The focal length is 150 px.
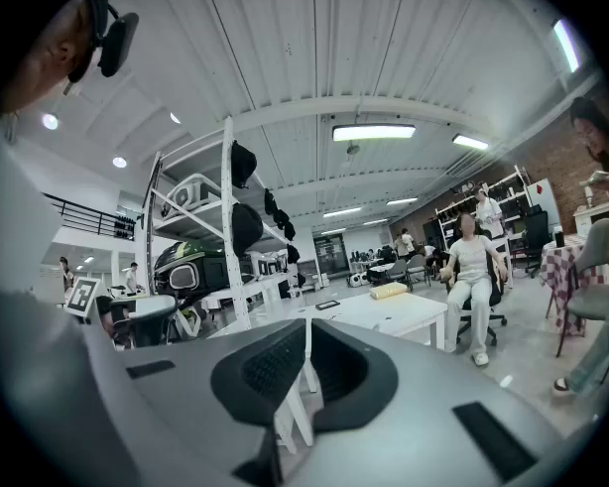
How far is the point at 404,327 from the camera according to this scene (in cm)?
45.4

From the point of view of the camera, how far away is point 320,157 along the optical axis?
2.46 m

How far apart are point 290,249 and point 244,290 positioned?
129.9 centimetres

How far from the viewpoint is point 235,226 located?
579 mm

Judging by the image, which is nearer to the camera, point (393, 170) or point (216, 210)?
point (216, 210)

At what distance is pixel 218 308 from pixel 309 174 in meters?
3.95

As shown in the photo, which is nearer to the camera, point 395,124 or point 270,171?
point 395,124

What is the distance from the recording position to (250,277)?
86.4cm

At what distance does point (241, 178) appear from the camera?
71.9cm

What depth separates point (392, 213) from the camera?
15.231 ft

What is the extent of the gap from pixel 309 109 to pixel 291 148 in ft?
2.69

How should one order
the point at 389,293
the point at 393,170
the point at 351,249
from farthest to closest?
the point at 351,249, the point at 393,170, the point at 389,293

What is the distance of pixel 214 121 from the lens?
1314mm

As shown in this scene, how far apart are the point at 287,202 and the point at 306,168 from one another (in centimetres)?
137.1

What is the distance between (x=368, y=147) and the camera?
2305mm

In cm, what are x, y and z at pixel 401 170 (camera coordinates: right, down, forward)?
(238.2, -182.8, 310.8)

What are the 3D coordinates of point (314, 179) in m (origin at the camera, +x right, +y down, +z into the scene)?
(0.224, -1.415, 3.135)

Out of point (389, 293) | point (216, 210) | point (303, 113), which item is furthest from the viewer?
point (303, 113)

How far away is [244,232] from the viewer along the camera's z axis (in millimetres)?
586

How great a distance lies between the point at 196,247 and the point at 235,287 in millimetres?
284

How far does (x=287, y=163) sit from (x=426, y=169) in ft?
11.95

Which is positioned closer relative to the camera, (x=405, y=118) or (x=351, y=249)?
(x=405, y=118)

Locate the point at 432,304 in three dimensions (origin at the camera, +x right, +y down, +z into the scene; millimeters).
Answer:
(595, 286, 536)
